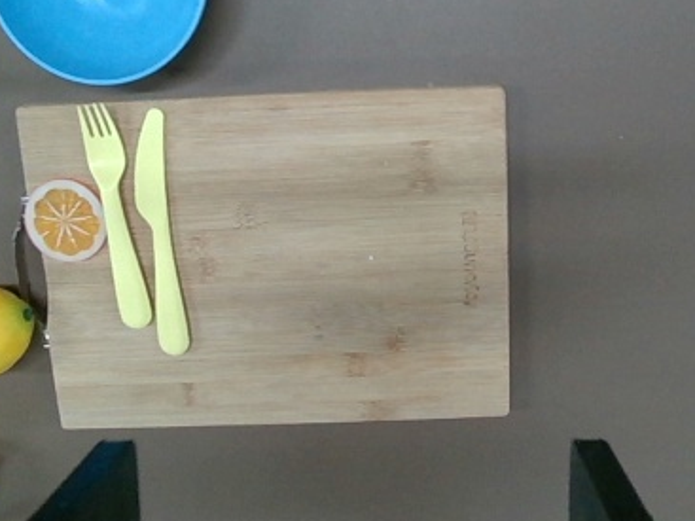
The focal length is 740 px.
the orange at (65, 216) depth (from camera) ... 49.9 cm
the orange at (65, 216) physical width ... 5.4 cm
